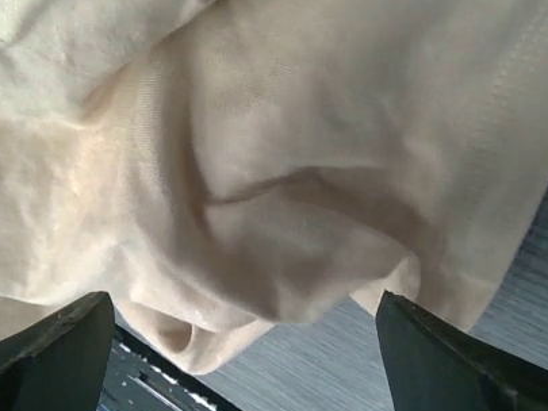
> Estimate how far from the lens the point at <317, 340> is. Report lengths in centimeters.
21.6
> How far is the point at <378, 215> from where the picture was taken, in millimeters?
168
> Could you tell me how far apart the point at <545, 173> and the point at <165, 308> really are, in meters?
0.123
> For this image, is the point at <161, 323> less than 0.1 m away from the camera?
no
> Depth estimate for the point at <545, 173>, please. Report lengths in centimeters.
15.4
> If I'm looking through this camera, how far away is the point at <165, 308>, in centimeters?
17.4
